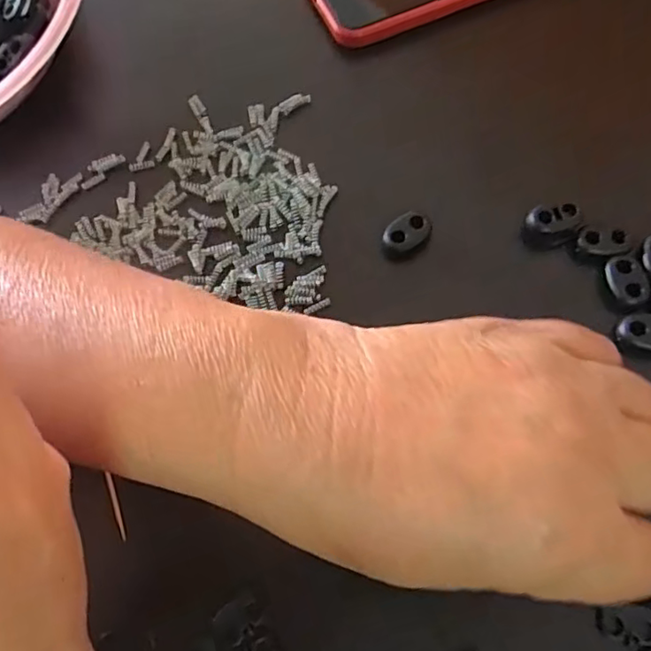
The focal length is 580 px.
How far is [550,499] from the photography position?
0.426ft

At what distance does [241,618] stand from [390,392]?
10.5 cm

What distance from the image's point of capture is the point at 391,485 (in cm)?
13.5

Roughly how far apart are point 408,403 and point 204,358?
5.1 centimetres

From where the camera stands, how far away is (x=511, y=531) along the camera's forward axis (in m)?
0.129

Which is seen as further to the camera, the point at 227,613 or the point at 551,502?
the point at 227,613

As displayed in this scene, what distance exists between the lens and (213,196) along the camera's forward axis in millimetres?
258

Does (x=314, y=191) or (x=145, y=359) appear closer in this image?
(x=145, y=359)

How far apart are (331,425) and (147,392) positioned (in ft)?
0.149

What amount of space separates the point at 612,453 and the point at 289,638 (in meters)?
0.120

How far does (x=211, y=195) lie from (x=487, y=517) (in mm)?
184

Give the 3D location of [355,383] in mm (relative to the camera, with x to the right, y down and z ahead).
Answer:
(7, 15, 146)

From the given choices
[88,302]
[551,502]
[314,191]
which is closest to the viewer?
[551,502]

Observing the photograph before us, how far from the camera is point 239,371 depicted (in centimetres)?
14.4

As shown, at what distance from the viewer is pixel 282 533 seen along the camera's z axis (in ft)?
0.502

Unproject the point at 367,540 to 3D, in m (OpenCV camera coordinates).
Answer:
(0.010, 0.052, 0.140)

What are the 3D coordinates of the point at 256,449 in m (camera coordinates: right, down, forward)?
(-0.016, 0.030, 0.139)

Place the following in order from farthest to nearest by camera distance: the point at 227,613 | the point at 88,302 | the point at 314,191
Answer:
the point at 314,191
the point at 227,613
the point at 88,302

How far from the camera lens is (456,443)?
0.136 metres

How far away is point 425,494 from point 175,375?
0.066 metres

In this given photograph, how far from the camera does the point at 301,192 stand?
0.252m

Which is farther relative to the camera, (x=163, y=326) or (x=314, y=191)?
(x=314, y=191)

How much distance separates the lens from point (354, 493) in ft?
0.448
